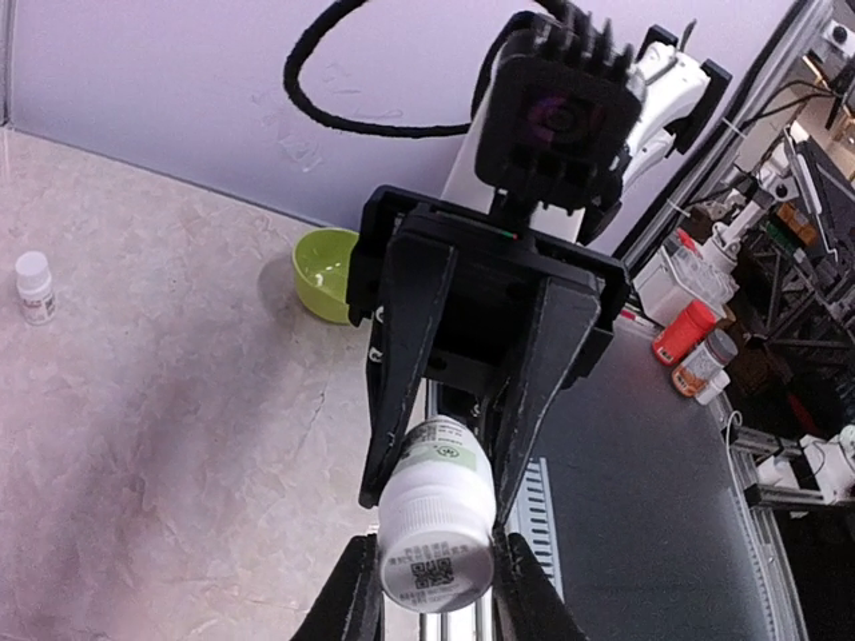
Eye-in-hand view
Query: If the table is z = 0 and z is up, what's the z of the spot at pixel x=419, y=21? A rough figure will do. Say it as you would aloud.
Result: Two hundred sixty-one millimetres
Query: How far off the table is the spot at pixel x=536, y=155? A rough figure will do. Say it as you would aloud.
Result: Three hundred one millimetres
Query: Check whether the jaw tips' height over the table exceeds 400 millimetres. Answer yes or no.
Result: No
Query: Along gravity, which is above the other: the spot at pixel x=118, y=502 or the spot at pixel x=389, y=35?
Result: The spot at pixel x=389, y=35
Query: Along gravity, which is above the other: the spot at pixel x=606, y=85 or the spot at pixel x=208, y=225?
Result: The spot at pixel x=606, y=85
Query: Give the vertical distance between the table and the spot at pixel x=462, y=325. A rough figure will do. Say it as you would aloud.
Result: Two hundred thirty millimetres
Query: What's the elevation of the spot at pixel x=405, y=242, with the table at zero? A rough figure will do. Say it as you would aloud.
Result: Two hundred fifty-seven millimetres
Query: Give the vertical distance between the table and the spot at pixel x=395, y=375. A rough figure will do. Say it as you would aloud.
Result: Two hundred forty-three millimetres
